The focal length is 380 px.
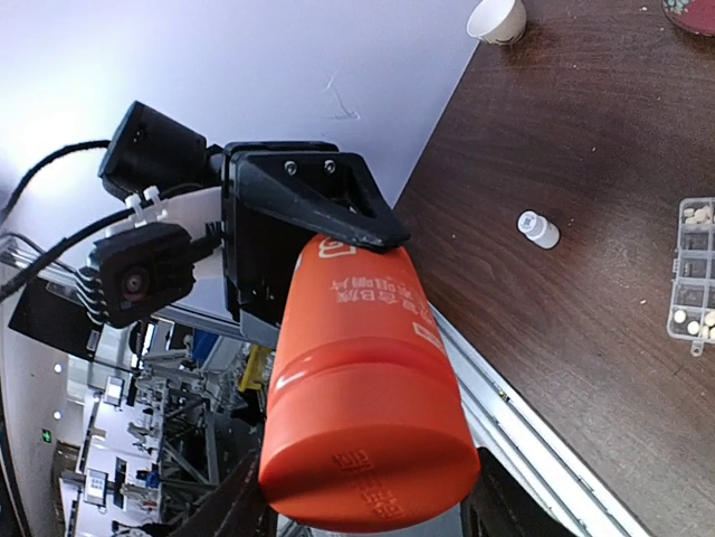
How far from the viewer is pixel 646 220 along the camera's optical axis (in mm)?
307

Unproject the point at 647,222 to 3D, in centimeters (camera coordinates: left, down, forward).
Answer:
(-28.6, -4.4, 30.6)

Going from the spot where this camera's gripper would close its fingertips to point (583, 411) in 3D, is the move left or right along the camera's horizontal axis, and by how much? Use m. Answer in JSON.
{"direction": "right", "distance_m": 0.214}

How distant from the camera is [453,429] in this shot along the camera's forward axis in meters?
0.07

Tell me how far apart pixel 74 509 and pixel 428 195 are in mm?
3529

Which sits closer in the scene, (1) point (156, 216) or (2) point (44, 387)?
(1) point (156, 216)

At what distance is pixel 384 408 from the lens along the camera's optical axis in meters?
0.07

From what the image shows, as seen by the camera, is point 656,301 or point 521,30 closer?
point 656,301

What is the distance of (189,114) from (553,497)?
76.5cm

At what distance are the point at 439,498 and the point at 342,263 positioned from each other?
0.07 metres

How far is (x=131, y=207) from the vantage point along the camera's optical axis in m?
0.15

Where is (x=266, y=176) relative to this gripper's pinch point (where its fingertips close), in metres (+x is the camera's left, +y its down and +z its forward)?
(0.042, -0.091, 0.059)

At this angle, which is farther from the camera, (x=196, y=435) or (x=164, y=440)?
(x=196, y=435)

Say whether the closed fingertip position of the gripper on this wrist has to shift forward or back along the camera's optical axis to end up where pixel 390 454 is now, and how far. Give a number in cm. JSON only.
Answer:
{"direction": "back", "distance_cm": 2.6}

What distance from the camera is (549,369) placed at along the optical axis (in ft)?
1.18

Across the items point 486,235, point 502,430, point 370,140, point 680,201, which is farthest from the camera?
point 370,140

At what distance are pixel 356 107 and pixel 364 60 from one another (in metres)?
0.10

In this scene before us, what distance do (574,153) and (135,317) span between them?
47.4 centimetres

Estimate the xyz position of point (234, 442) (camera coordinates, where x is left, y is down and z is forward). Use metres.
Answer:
(1.377, 1.887, 3.598)

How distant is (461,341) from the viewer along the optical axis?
0.48m

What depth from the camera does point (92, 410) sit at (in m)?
3.04

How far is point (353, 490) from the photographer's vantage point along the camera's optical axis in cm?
6.9

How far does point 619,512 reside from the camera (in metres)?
0.23

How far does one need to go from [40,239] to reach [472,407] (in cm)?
81.4

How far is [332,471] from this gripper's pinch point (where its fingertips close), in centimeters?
3.0

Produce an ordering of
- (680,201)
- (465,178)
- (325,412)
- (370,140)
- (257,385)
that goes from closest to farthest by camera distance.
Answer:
(325,412) < (680,201) < (465,178) < (370,140) < (257,385)

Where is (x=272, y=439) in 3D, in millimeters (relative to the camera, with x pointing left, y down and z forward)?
(18, 35, 70)
